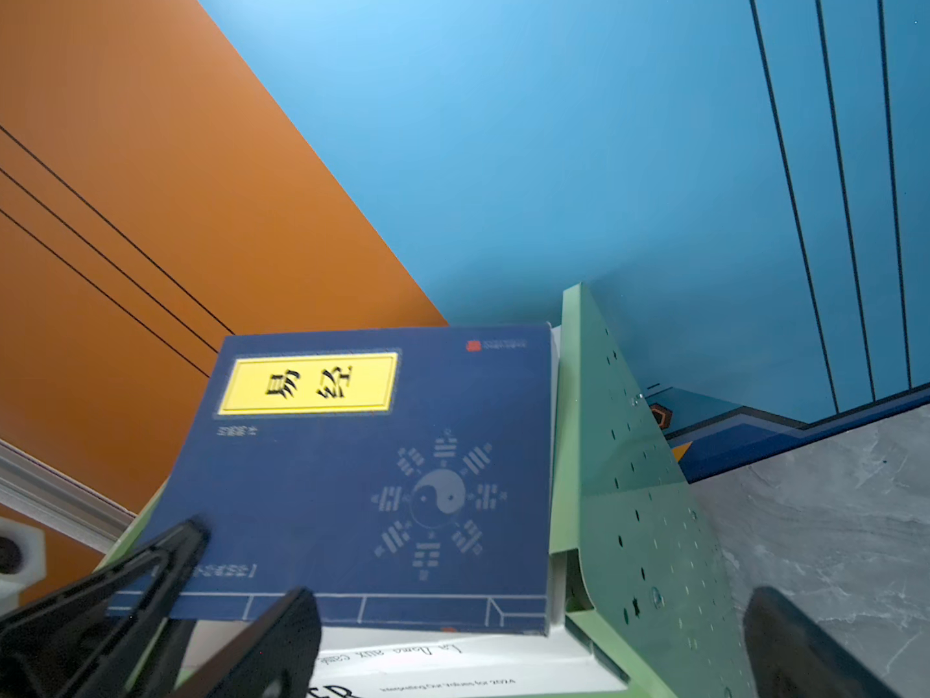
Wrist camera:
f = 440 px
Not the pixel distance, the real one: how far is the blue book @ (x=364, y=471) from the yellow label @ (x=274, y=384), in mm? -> approximately 77 millimetres
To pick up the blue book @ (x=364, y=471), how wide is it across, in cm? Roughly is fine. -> approximately 13 centimetres
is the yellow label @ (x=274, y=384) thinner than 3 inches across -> yes
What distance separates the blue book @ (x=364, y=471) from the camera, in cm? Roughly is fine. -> approximately 20 centimetres
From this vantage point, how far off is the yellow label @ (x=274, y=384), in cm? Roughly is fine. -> approximately 23 centimetres
